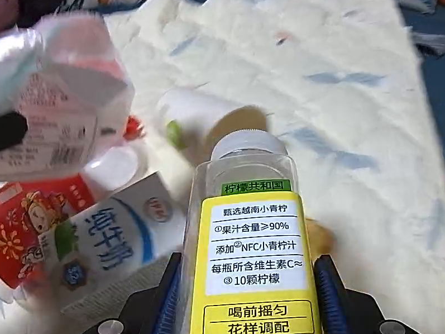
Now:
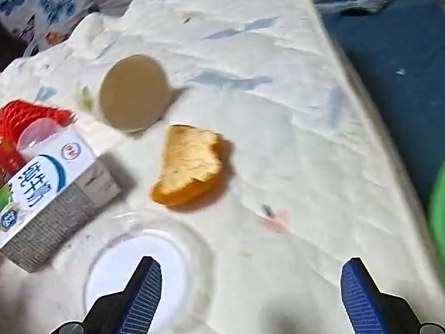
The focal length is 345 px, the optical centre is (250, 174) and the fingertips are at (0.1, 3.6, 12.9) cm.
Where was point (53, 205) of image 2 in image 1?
[135, 275]
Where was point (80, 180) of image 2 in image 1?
[169, 251]
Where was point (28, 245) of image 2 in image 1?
[95, 306]
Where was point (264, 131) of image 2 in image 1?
[366, 234]
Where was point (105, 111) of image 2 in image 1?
[193, 148]
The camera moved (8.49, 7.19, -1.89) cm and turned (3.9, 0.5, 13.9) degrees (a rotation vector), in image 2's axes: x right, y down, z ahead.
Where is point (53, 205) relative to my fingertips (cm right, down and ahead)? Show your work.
Match in image 1: (135, 275)
Lens distortion: noticeable, but triangulation still works here
Corrected for the turn = (135, 275) rotated by (-3.9, -0.5, -13.9) degrees = (160, 327)
Parallax in y = 327 - 205 = 122 px
Pixels from centre = 327 - 174 = 153 px
Depth = (focal length * move down - pixels from centre * move ahead) / parallax = (345 * 7.19 - 153 * (-1.89)) / 122 = (2480.55 - (-289.17)) / 122 = 2769.72 / 122 = 22.7 cm
Right of the camera: about -14.7 cm
Down from the camera: about 2.3 cm
Offset = (right, down, depth) - fingertips = (-14.7, 2.3, 22.7) - (0.1, 3.6, 12.9) = (-14.8, -1.3, 9.8) cm
Would the fingertips close on that exact spot? no
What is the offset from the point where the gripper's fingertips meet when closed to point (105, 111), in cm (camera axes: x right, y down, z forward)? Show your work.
Match in image 1: (193, 148)
Lens distortion: too large to triangulate
Estimated depth: about 26.5 cm
Right of the camera: about -12.0 cm
Down from the camera: about -5.2 cm
Offset = (right, down, depth) - fingertips = (-12.0, -5.2, 26.5) - (0.1, 3.6, 12.9) = (-12.1, -8.8, 13.6) cm
Would the fingertips close on that exact spot? no
